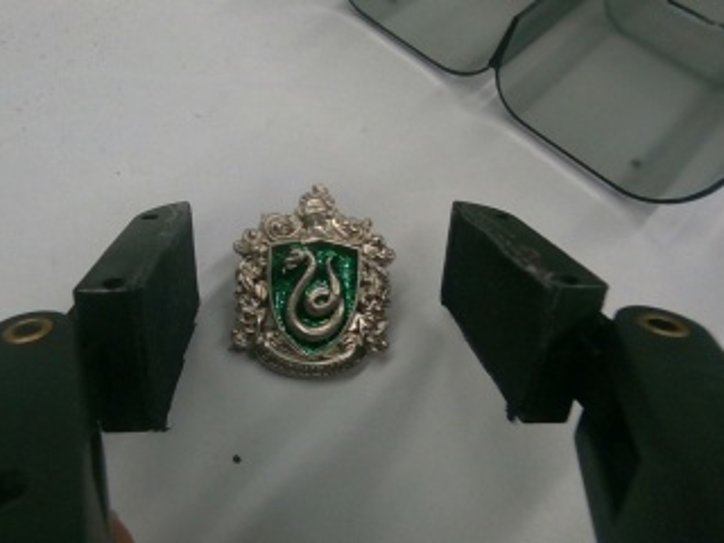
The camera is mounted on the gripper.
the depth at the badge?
Around 10.1 centimetres.
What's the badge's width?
Around 3.1 centimetres.
